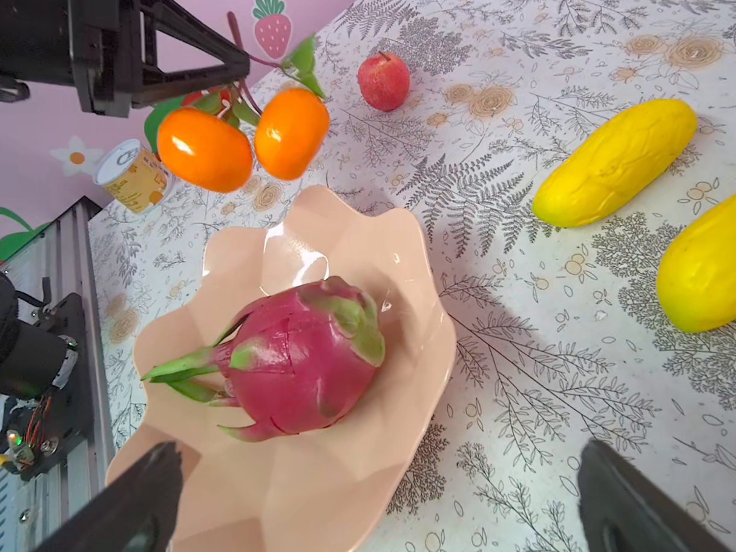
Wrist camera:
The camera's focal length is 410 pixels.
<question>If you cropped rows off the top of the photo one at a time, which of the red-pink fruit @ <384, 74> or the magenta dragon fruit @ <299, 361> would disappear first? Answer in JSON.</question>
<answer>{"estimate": "the red-pink fruit"}</answer>
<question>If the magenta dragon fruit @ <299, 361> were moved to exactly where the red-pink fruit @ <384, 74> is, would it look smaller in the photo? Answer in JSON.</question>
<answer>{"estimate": "yes"}</answer>
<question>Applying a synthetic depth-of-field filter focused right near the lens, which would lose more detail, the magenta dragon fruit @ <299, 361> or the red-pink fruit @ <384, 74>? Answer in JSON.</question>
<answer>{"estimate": "the red-pink fruit"}</answer>
